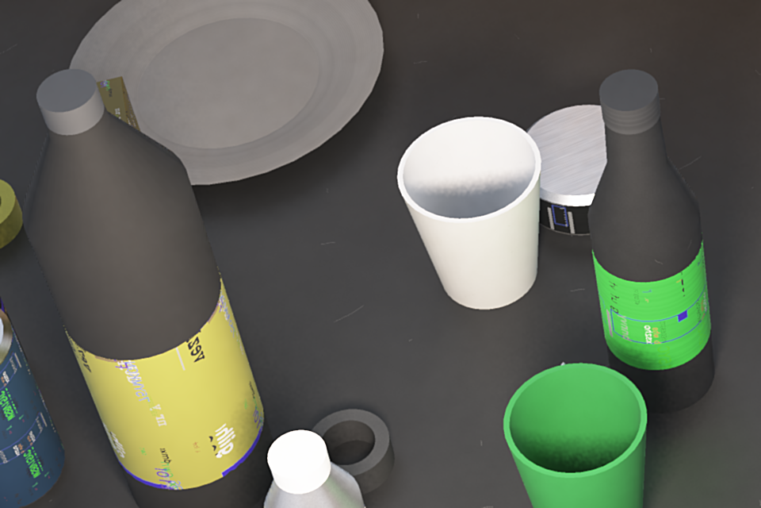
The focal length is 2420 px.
Question: Of the bottle at [649, 254] and the plate at [238, 75], which lies nearer to the camera? Tell me briefly.
Answer: the bottle

Question: From the camera's point of view, is the cup at [471, 187] more than 3 feet away? Yes or no?
Answer: yes

Question: Give me the direct distance from the cup at [471, 187] to the spot at [545, 375]. Tell me briefly.
Answer: The distance is about 0.7 feet.

Question: How far is the plate at [238, 75] from the bottle at [649, 254]? Tell me briefly.
Answer: Around 1.4 feet.

Question: How far is the spot at [667, 497] located from the spot at [590, 398]? Tell me briefly.
Answer: That's roughly 0.3 feet.

Question: I'd like the distance from the camera to the spot at [545, 375]. Tell me briefly.
Answer: I'd say 4.2 feet.

